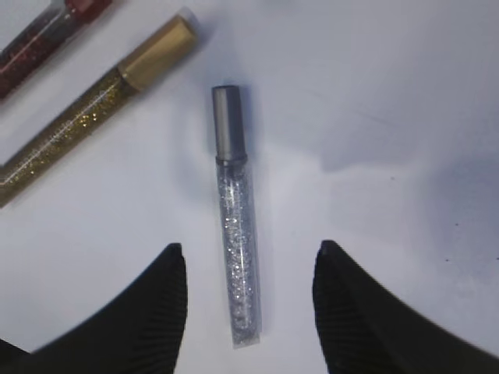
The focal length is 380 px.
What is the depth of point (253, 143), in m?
0.169
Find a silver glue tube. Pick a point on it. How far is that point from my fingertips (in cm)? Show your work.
Where the fingertips would meet: at (247, 252), depth ≈ 12.1 cm
Silver glue tube: at (235, 241), depth ≈ 17.2 cm
Ahead = object depth − fingertip depth = 17.2 − 12.1 = 5.1 cm
Right of the fingertips ≈ -0.6 cm
Down from the fingertips ≈ 0.6 cm
Distance = √(ahead² + right² + down²) = √(5.1² + (-0.6)² + 0.6²) = 5.2 cm
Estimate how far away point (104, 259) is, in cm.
19.6
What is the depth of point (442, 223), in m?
0.170
